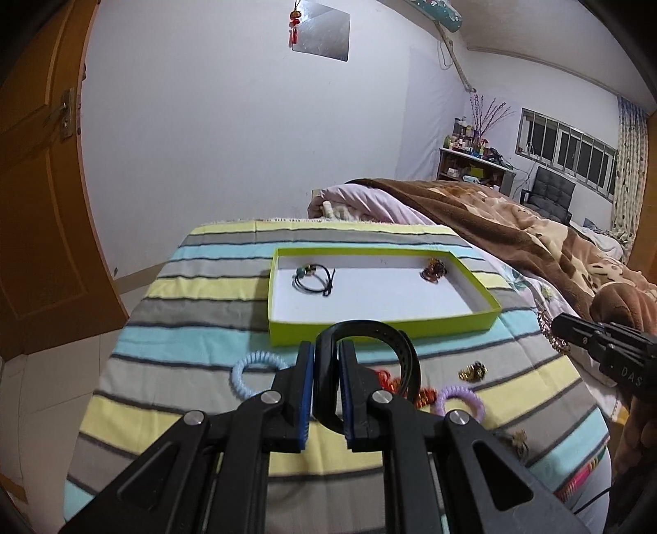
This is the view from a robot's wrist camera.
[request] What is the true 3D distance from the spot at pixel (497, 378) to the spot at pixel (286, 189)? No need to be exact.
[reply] I'd say 140 centimeters.
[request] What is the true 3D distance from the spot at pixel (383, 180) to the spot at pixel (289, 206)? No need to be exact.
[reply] I'd say 79 centimeters.
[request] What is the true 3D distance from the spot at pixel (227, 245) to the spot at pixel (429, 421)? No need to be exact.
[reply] I'd say 41 centimeters.
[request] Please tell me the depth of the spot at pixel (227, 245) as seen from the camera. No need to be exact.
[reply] That's 41 centimeters.
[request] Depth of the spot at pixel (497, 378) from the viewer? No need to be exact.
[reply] Approximately 21 centimeters.
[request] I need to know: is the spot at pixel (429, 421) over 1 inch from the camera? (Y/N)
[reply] Y.
